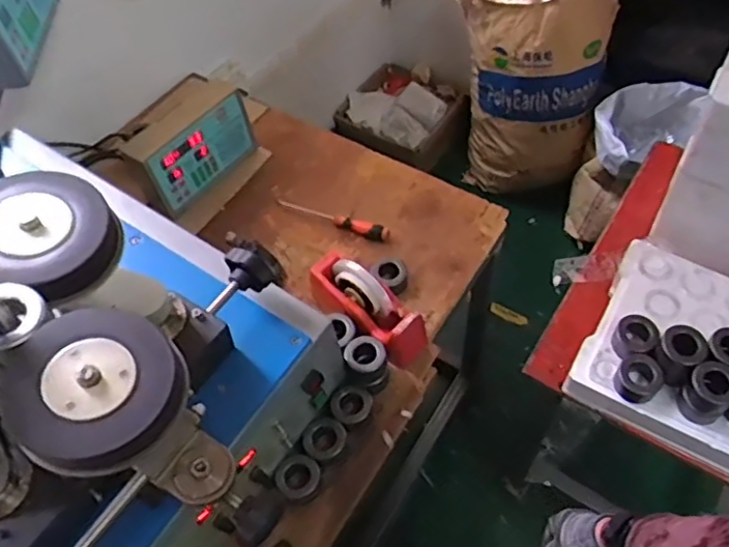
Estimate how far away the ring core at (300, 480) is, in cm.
88.7
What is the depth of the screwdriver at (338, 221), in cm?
115.9
